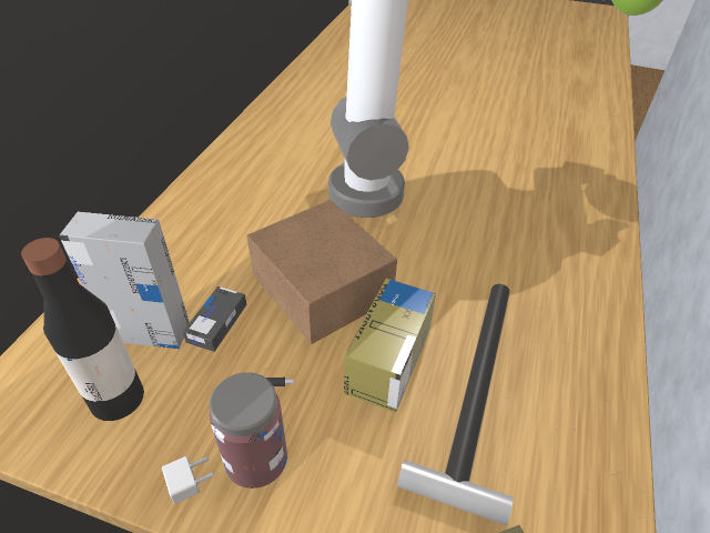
The 3D distance between the box located at (129, 275) and the plug located at (183, 479) comes to 0.221 meters.
The 3D distance between the jar located at (249, 429) and pixel (107, 204) comes to 0.619 meters.
The 3D distance between pixel (407, 482) and pixel (247, 464) comes to 0.158 meters.
The 3D distance between pixel (405, 334) and pixel (70, 476) comes to 0.379 meters.
The 3D distance between pixel (306, 51) and pixel (375, 50) comes to 0.673 meters.
Between the jar located at (249, 429) and the box located at (129, 275), the object deeper in the scene is the box.
